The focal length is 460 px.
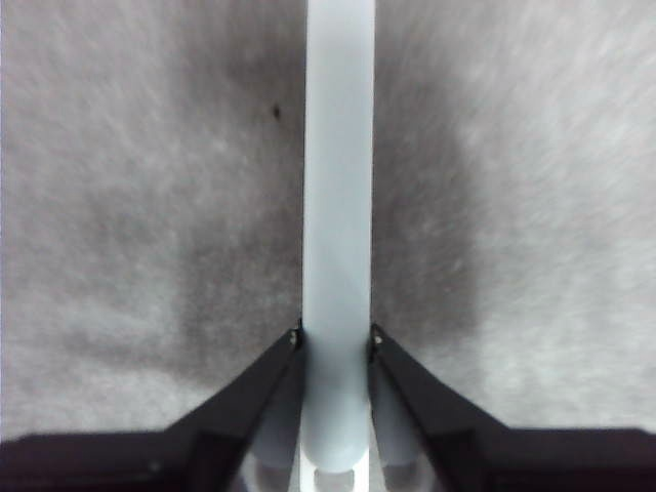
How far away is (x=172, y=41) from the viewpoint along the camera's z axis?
0.504ft

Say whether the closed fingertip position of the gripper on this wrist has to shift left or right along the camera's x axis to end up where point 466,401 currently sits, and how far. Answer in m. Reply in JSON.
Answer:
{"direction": "right", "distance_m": 0.025}

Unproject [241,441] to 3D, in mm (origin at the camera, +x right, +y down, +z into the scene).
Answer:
(-15, 32, 76)

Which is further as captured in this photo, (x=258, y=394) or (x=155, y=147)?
(x=155, y=147)

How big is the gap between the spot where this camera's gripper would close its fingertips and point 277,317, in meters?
0.024

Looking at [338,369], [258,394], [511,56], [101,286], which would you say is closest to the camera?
[258,394]

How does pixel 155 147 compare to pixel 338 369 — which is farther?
pixel 155 147

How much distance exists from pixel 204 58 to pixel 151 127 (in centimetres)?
2.9

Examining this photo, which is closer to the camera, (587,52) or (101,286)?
(101,286)

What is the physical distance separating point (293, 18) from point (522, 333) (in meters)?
0.130

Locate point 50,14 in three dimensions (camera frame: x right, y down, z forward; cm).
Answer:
(-9.2, -7.5, 15.1)

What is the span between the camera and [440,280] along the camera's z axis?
0.153 metres

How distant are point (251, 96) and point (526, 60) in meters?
0.097

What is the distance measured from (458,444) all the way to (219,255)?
102mm

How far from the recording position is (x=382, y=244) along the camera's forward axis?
0.501 feet

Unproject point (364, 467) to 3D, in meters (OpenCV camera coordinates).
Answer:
(0.007, 0.057, 0.121)

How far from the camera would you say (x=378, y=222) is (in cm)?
15.3

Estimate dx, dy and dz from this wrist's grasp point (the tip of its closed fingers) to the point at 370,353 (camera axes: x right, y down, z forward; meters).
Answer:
(0.009, 0.000, -0.015)

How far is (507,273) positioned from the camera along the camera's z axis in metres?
0.155

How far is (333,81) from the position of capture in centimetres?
11.3

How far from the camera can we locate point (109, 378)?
0.462 ft

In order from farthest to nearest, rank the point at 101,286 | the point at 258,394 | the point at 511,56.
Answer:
the point at 511,56, the point at 101,286, the point at 258,394

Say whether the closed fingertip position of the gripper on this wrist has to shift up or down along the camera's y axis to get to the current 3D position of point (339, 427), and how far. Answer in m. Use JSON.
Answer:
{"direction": "down", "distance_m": 0.019}

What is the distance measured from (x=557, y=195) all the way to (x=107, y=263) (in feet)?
0.488

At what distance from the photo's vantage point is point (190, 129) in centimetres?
15.1

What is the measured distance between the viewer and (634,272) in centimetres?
16.0

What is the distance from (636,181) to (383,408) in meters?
0.125
